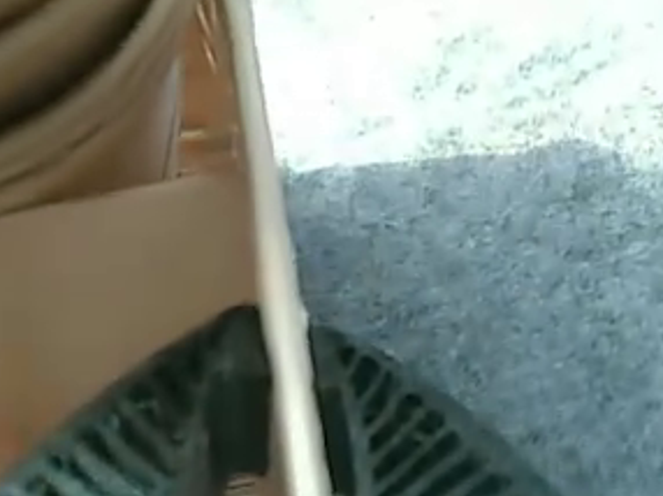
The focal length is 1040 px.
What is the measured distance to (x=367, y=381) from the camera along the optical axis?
11.8cm

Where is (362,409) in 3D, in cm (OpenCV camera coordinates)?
(0.3, 1.7, 11.3)

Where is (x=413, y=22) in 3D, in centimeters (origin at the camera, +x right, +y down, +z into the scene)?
(2.1, -5.8, 26.4)

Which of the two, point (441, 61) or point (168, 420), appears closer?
point (168, 420)

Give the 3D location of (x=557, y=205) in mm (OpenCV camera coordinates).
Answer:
(55, -10, 255)

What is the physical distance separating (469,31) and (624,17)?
0.038m

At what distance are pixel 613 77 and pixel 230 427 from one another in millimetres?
169

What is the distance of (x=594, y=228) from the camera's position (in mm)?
253

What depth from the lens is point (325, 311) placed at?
26.7cm

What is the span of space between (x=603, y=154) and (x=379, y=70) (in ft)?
0.197

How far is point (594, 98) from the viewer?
0.254 metres

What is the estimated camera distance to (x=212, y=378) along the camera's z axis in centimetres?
11.5

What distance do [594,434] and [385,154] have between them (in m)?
0.085

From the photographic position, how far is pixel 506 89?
25.8 cm

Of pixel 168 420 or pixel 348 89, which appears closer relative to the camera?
pixel 168 420

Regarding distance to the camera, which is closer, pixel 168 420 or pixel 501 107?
pixel 168 420

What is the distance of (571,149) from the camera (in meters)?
0.255

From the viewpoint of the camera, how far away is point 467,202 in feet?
0.852

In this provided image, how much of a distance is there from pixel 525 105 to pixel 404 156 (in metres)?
0.033

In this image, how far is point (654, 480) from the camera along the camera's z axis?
0.824ft

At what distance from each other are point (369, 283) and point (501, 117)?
0.053 meters
